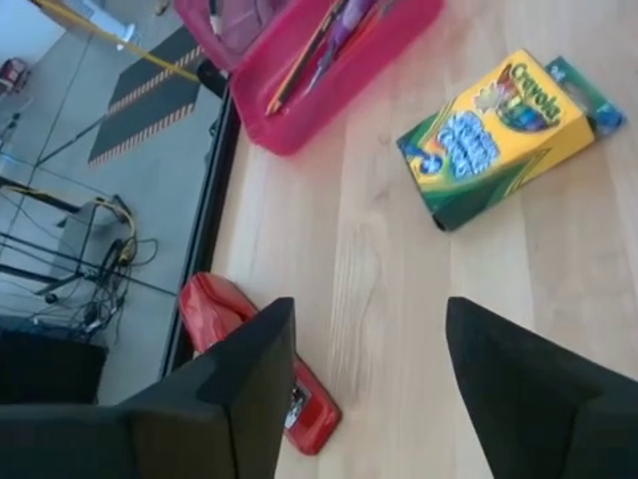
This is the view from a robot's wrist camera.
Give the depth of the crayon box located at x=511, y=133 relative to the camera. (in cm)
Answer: 24.0 centimetres
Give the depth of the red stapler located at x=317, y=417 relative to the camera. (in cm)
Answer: 27.2 centimetres
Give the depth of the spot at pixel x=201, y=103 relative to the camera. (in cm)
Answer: 262.6 centimetres
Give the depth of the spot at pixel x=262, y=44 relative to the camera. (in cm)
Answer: 46.3 centimetres
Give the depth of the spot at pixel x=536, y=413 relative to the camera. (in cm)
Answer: 6.7 centimetres
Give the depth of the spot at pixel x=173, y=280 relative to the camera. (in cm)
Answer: 208.4 centimetres
